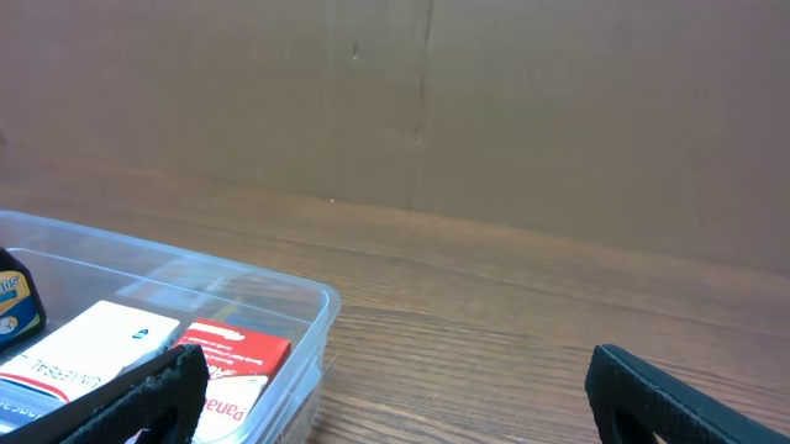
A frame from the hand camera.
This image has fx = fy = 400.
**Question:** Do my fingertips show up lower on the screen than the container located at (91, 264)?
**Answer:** yes

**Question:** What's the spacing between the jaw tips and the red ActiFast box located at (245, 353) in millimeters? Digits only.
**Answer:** 195

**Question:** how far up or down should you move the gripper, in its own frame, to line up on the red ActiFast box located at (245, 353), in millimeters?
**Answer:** 114 down

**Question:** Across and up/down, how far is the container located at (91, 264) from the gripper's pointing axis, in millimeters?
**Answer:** 255 to the left, 102 down

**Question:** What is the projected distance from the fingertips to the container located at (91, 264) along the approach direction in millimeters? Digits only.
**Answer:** 216

